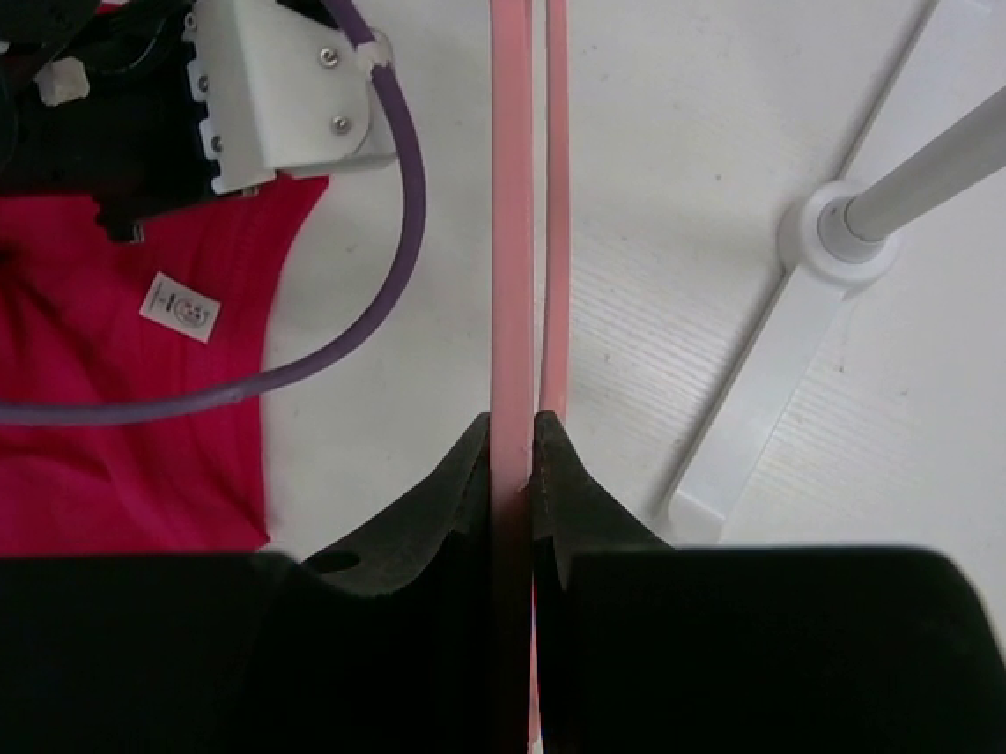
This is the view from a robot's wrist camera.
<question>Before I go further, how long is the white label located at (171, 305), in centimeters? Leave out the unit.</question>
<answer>3.4</answer>
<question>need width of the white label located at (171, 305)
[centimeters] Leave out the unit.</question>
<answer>2.1</answer>
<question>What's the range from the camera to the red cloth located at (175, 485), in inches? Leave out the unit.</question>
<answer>12.9</answer>
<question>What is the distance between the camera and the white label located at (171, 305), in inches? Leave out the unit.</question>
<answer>13.6</answer>
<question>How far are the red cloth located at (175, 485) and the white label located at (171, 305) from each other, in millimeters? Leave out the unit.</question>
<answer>88</answer>
